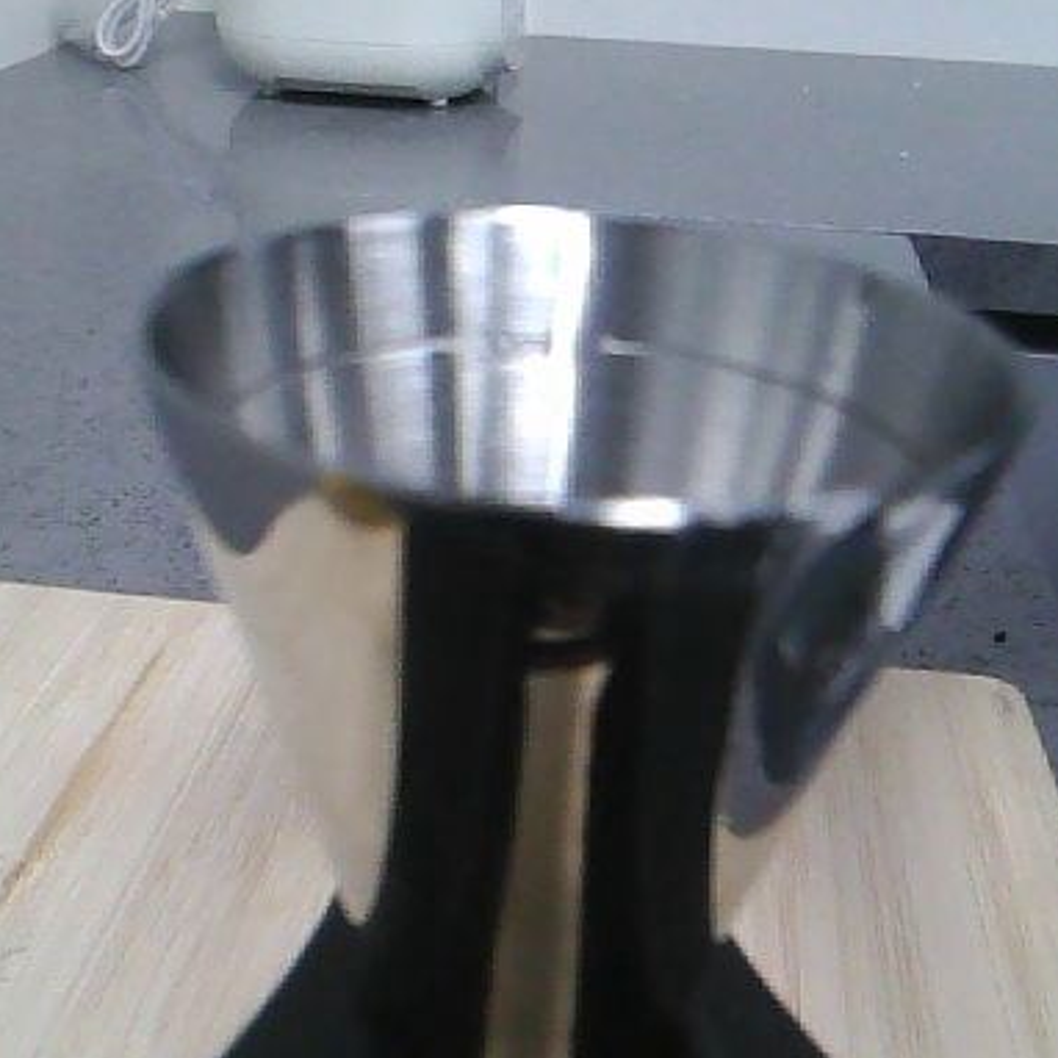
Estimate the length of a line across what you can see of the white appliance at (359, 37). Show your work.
Actual size: about 20.5 cm
Edge pixels: (222, 37), (519, 37)
Apparent size = 519 - 222 = 297 px
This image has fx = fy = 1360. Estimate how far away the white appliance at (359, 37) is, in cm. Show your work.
Depth = focal length * actual size / apparent size = 1360 * 20.5 / 297 = 93.9 cm
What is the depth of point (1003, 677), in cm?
37.0
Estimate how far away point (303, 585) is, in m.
0.062
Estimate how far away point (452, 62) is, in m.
0.930
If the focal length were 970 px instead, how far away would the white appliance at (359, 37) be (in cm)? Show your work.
Depth = focal length * actual size / apparent size = 970 * 20.5 / 297 = 67.0 cm
